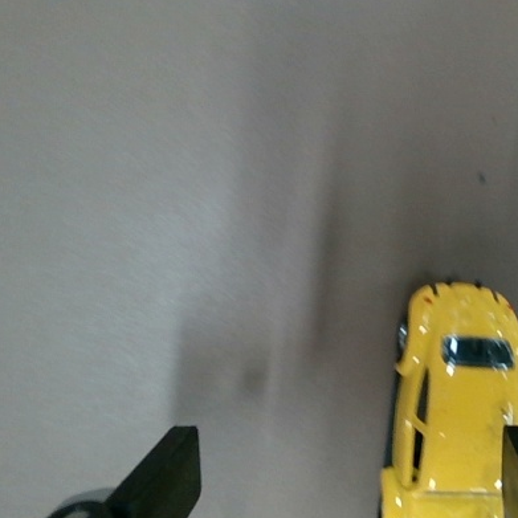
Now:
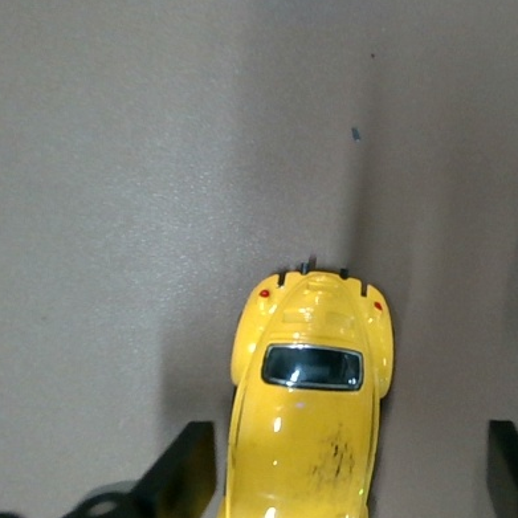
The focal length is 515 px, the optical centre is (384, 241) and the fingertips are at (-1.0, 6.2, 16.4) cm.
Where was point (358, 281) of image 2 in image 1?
[489, 290]
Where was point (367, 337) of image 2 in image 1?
[507, 330]
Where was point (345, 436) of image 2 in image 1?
[507, 402]
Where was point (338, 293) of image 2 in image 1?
[481, 299]
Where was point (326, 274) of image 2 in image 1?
[466, 285]
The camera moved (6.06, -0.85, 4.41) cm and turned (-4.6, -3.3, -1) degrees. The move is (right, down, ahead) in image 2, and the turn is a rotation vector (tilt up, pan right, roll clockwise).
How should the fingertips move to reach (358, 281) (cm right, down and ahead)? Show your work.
Match in image 1: (489, 290)
Lens distortion: small
Corrected for the turn = (489, 290) rotated by (4.6, 3.3, 1) degrees = (519, 251)
Disparity in x = 519 - 358 = 161 px
Pixels from centre = 519 - 384 = 135 px
Depth = (focal length * move right - pixels from centre * move ahead) / disparity = (515 * 6.06 - 135 * 4.41) / 161 = (3120.9 - 595.35) / 161 = 2525.55 / 161 = 15.7 cm
Right of the camera = (x - centre x) * depth / focal length = (358 - 384) * 15.7 / 515 = -0.8 cm
Down from the camera = (y - centre y) * depth / focal length = (281 - 241) * 15.7 / 515 = 1.2 cm
Offset = (right, down, depth) - fingertips = (-0.8, 1.2, 15.7) - (-1.0, 6.2, 16.4) = (0.2, -5.0, -0.7) cm
If I closed now, would that point be between the fingertips? no
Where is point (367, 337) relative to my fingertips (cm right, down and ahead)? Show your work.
Match in image 1: (507, 330)
Lens distortion: small
Corrected for the turn = (507, 330) rotated by (4.6, 3.3, 1) degrees = (536, 291)
Disparity in x = 536 - 367 = 169 px
Pixels from centre = 536 - 384 = 152 px
Depth = (focal length * move right - pixels from centre * move ahead) / disparity = (515 * 6.06 - 152 * 4.41) / 169 = (3120.9 - 670.32) / 169 = 2450.58 / 169 = 14.5 cm
Right of the camera = (x - centre x) * depth / focal length = (367 - 384) * 14.5 / 515 = -0.5 cm
Down from the camera = (y - centre y) * depth / focal length = (337 - 241) * 14.5 / 515 = 2.7 cm
Offset = (right, down, depth) - fingertips = (-0.5, 2.7, 14.5) - (-1.0, 6.2, 16.4) = (0.5, -3.5, -1.9) cm
If I closed now, would that point be between the fingertips? no
